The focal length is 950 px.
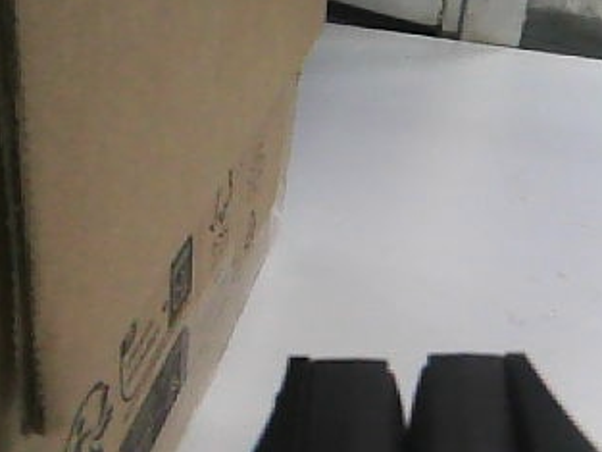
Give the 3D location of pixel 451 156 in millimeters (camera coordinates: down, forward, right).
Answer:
(-41, 562, 89)

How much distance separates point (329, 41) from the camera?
28.07 inches

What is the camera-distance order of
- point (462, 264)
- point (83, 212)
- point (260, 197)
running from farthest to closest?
point (462, 264)
point (260, 197)
point (83, 212)

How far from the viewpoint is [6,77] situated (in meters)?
0.14

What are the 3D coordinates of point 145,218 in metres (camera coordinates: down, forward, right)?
(-0.002, 0.218, -0.035)

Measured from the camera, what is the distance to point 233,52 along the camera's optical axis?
266 millimetres

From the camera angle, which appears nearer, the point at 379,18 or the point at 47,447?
the point at 47,447

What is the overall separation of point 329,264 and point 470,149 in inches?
6.20

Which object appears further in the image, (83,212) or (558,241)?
(558,241)

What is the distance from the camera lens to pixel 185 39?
0.22 meters

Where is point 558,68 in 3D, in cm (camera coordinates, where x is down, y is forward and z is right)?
(-11.8, 69.4, 19.2)

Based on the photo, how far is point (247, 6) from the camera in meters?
0.27

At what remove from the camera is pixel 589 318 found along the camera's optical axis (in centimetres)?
43.3

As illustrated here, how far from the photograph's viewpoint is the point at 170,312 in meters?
0.27

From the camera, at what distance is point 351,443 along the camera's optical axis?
0.305 feet

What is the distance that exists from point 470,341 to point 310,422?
32.9 cm

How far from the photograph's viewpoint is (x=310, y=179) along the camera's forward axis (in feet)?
1.74

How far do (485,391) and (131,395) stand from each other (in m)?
0.16

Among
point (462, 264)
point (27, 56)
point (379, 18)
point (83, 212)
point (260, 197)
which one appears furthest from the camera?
point (379, 18)

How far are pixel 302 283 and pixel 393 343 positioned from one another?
57mm

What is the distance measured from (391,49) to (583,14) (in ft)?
0.57

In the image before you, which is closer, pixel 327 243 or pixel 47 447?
pixel 47 447

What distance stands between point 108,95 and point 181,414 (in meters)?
0.17
